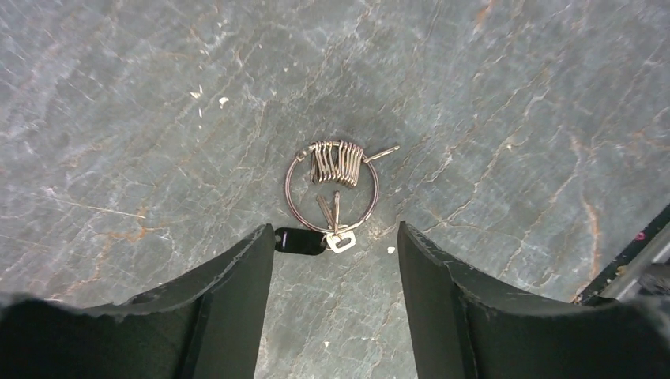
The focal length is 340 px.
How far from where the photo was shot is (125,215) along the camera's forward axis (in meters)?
0.285

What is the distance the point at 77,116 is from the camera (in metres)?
0.291

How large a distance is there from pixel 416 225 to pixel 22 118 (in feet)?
1.158

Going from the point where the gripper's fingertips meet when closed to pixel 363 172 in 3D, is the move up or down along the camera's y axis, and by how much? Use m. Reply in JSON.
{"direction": "up", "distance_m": 0.035}

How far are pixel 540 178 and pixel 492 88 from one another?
0.102 metres

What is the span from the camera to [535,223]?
328 mm

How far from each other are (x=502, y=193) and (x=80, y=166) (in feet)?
1.246

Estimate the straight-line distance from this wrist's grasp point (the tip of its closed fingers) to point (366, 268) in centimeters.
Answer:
16.4

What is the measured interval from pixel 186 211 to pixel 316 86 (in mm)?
162

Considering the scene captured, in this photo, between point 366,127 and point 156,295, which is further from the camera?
point 366,127

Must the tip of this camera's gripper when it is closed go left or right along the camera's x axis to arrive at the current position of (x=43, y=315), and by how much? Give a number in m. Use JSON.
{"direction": "left", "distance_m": 0.031}

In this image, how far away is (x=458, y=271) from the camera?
0.312 feet

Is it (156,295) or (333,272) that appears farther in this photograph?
(333,272)

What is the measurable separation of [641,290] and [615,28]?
10.98 inches

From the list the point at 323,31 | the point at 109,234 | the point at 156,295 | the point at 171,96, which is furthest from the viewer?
the point at 323,31

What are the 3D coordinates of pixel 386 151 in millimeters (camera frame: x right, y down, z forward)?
(43, -36, 318)

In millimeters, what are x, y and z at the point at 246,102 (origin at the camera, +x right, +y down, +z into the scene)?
(-86, -80, 311)

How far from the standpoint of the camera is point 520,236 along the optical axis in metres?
0.324

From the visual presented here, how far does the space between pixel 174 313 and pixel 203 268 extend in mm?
36

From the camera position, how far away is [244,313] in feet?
0.334

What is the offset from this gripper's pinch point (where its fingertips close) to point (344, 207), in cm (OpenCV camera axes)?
(0.5, -0.3, 15.9)

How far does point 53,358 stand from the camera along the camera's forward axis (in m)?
0.038

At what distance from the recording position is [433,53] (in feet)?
1.114

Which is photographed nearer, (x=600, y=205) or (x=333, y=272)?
(x=333, y=272)

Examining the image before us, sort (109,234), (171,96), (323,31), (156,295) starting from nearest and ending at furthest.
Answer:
(156,295), (109,234), (171,96), (323,31)

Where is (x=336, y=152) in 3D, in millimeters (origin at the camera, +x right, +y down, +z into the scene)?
(-3, -34, 312)

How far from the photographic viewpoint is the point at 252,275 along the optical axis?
0.110m
